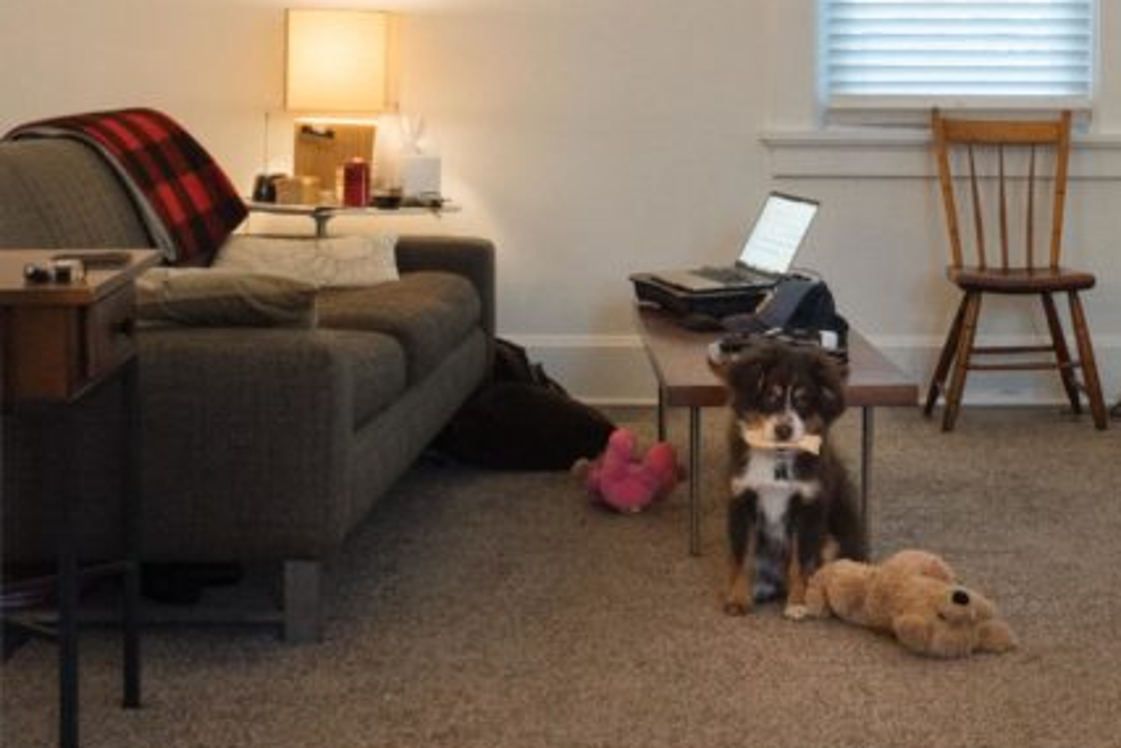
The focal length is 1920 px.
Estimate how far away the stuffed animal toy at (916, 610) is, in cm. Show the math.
Opposite edges: (807, 583), (1014, 645)
Real size ≈ 35.6 cm
Size in pixels = √((1014 - 807)² + (645 - 583)²) = 216 px
Depth = focal length · real size / size in pixels = 1920 · 35.6 / 216 = 316.4 cm
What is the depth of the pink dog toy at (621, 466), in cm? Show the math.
Opposite edges: (602, 508), (668, 441)
Real size ≈ 20.3 cm
Size in pixels = √((668 - 602)² + (508 - 441)²) = 94 px
Depth = focal length · real size / size in pixels = 1920 · 20.3 / 94 = 414.6 cm
